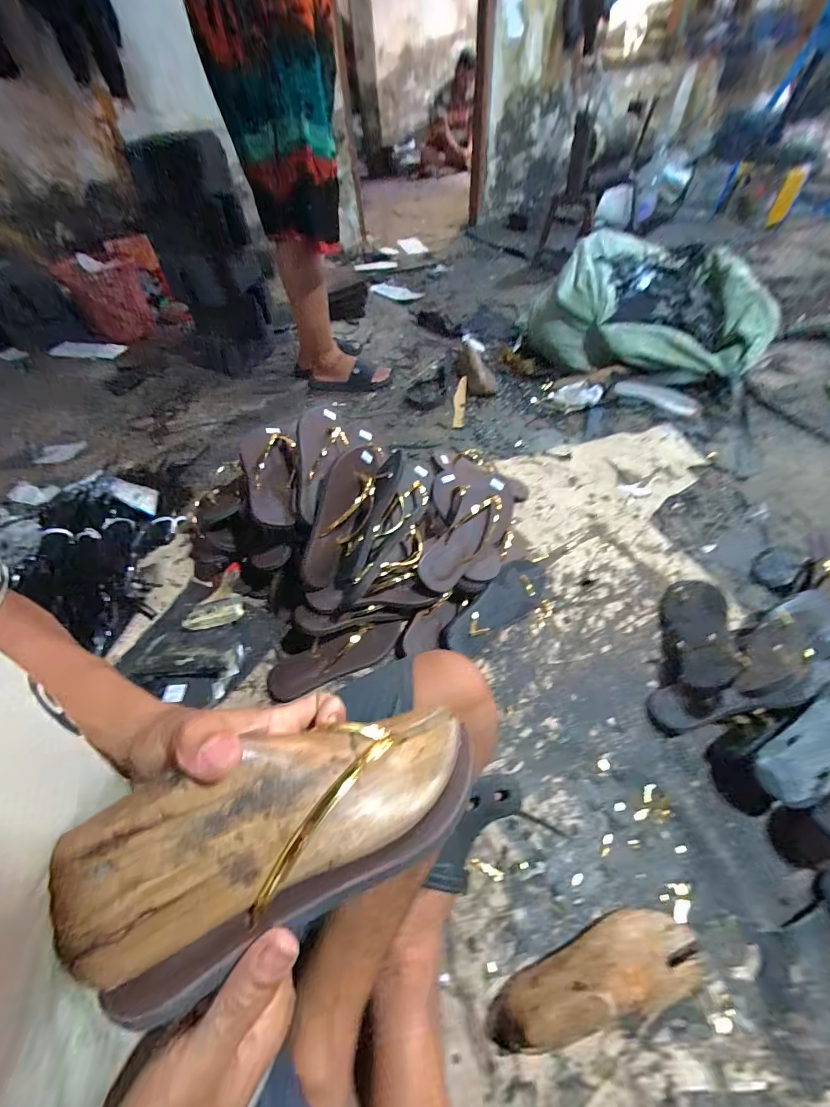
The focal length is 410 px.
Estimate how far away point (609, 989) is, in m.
0.388
